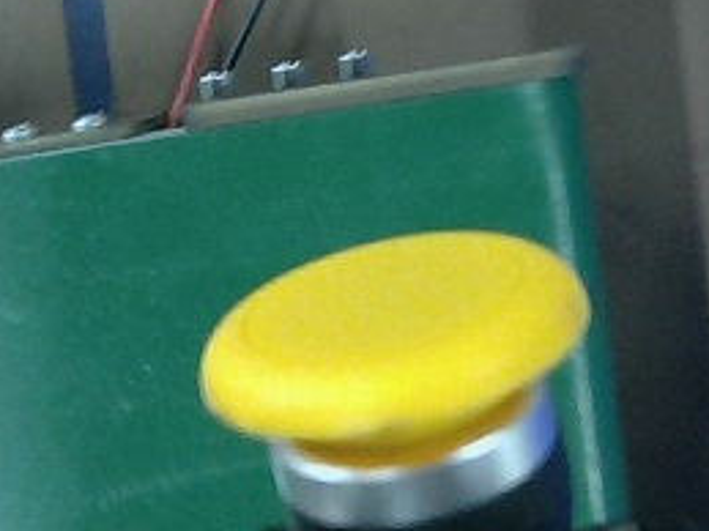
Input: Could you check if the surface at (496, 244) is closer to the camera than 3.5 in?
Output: No.
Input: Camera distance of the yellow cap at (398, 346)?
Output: 5.6 in.
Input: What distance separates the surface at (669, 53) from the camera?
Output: 12.6 in.
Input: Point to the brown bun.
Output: Not in this picture.
